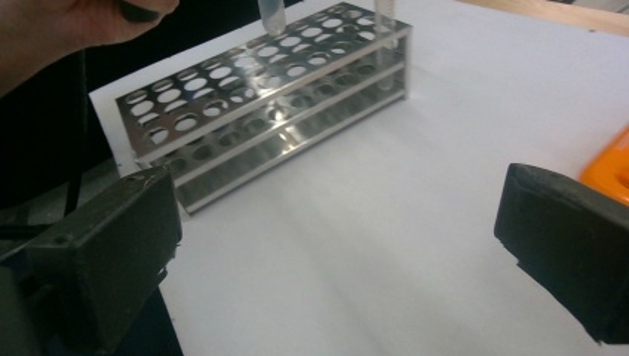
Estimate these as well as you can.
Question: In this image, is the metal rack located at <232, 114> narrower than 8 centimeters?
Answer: no

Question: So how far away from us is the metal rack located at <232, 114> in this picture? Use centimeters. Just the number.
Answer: 23.4

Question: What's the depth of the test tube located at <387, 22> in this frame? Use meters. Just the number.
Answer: 0.274

